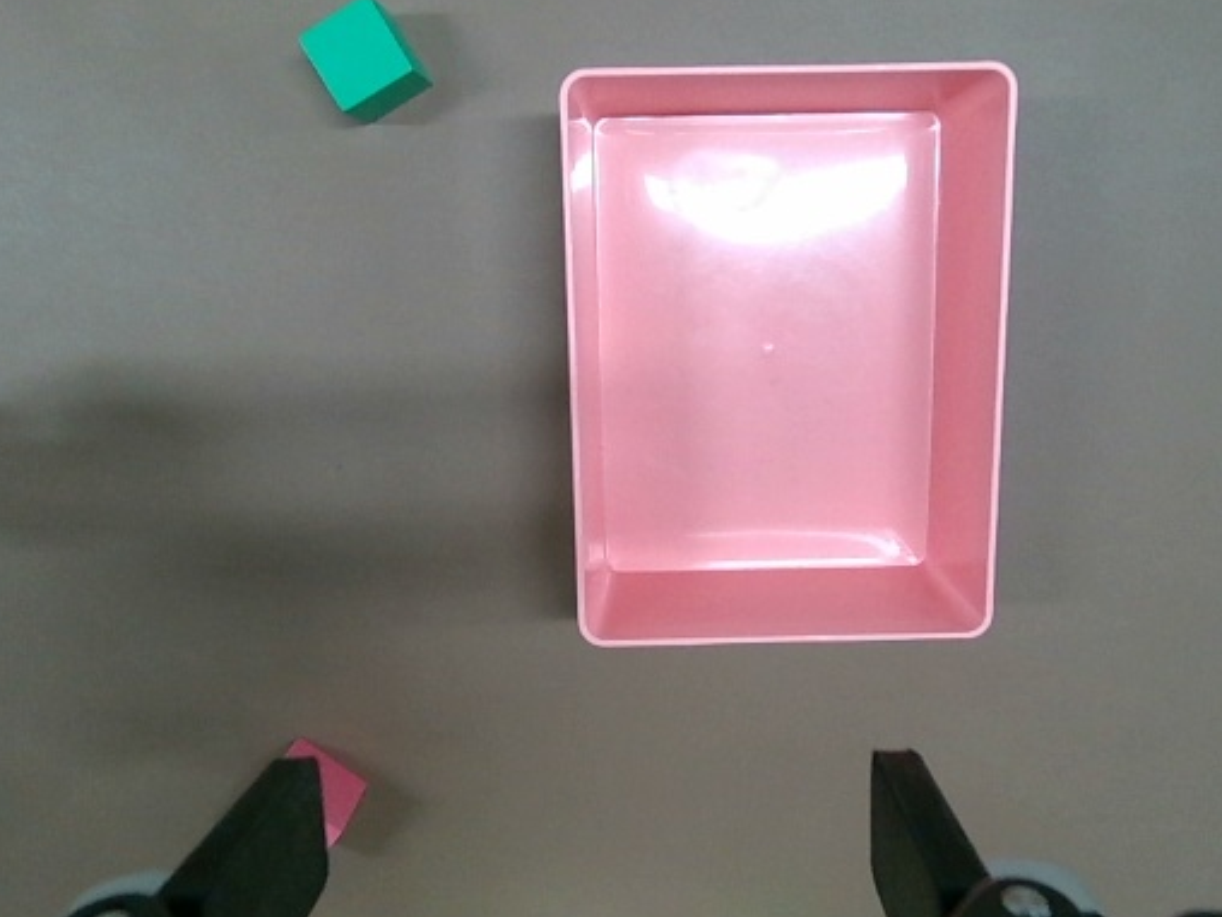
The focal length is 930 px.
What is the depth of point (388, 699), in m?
0.658
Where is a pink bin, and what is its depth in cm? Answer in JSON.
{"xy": [997, 352], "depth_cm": 51.4}
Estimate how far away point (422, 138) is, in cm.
58.4
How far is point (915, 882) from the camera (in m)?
0.123
